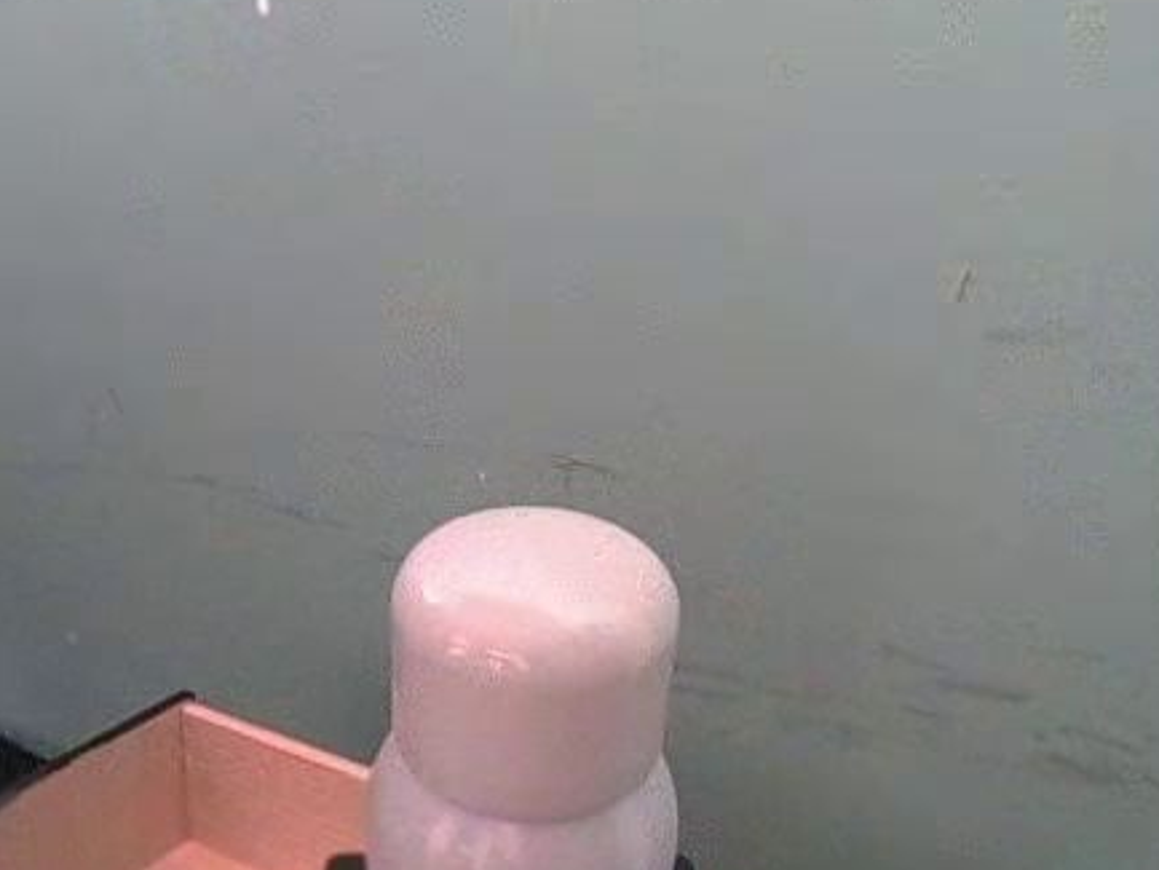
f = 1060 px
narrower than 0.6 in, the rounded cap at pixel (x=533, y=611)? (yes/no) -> No
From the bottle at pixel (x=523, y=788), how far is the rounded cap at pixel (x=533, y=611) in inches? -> 0.8 in
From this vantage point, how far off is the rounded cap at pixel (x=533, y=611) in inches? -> 4.4 in
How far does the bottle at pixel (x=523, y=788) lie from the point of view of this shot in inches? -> 4.6 in
